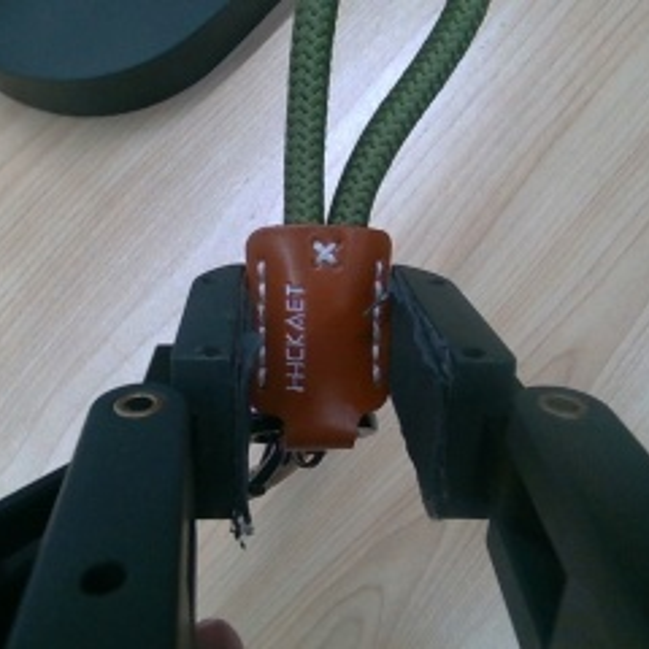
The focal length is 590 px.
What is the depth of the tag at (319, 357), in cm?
9.3
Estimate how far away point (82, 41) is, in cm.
25.4
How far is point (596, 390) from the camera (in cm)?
22.5
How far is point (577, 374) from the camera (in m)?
0.23
